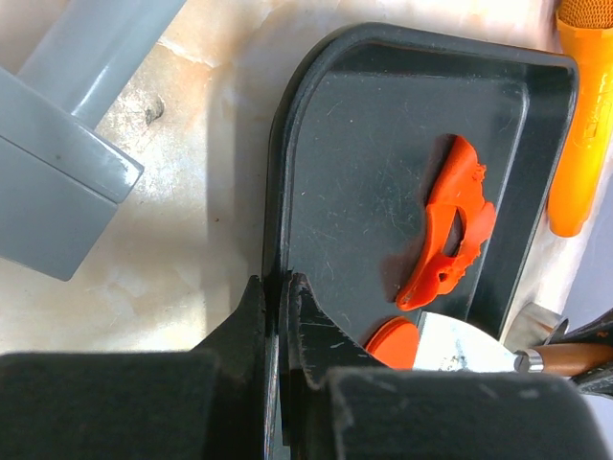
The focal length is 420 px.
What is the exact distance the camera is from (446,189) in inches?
8.77

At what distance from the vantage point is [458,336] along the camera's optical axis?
0.290 meters

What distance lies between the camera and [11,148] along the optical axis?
2.58 inches

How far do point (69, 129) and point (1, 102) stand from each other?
11 millimetres

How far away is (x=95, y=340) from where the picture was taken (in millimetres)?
123

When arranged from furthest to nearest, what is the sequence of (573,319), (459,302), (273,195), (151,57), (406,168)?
(573,319)
(459,302)
(406,168)
(273,195)
(151,57)

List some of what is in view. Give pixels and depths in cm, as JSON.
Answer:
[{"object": "disc", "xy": [393, 342], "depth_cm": 24.4}, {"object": "scrap", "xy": [452, 224], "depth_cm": 24.7}]

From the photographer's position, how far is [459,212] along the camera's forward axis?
0.246 metres

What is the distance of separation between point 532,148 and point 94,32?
26.6 cm

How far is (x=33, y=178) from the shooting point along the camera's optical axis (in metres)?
0.069

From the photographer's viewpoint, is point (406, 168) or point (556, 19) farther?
point (556, 19)

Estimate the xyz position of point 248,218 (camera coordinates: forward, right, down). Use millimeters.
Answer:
(149, -21, -4)

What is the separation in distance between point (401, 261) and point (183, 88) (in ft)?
0.498

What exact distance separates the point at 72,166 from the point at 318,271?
0.122 meters

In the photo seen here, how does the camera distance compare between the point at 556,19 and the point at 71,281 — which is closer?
the point at 71,281

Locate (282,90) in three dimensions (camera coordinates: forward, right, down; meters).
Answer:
(0.139, -0.008, -0.047)

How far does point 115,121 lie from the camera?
0.105m

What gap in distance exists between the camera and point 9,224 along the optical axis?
0.227 ft
